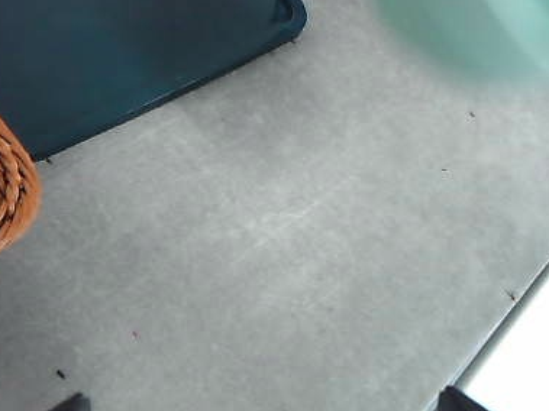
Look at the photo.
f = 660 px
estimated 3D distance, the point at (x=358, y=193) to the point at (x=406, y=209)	1.6 inches
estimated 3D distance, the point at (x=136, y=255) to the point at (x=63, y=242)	1.6 inches
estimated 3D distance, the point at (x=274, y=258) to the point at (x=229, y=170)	2.6 inches
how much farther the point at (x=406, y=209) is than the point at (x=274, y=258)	2.7 inches
